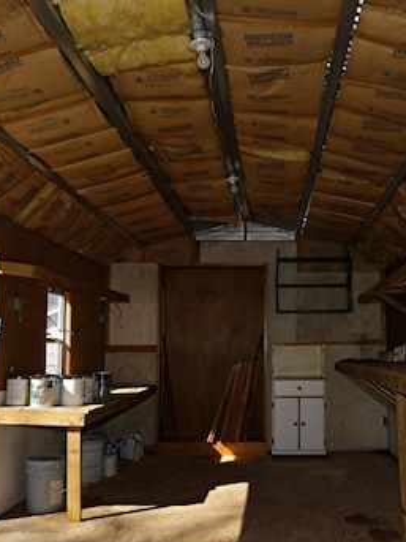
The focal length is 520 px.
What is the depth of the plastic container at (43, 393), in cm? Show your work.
Endpoints: (41, 376), (41, 407)
Actual span ≈ 23.9 cm
Apparent span = 407 − 376 = 31 px
Distance = focal length × actual span ÷ apparent span = 520 × 23.9 ÷ 31 = 400.9 cm
